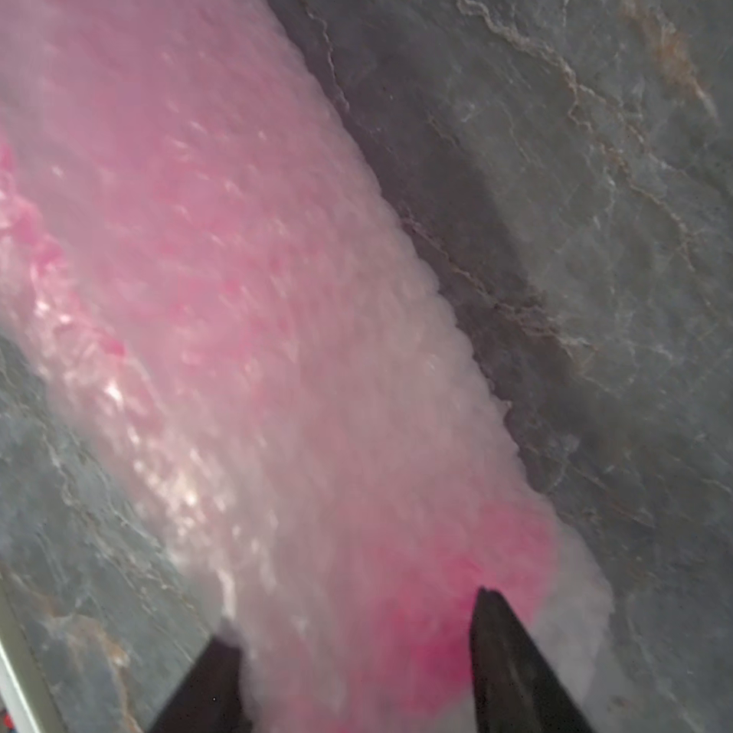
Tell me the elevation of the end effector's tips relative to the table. The drop is 88 mm.
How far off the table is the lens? The camera is at 181 mm.
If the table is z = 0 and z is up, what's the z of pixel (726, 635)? It's 0 mm up.
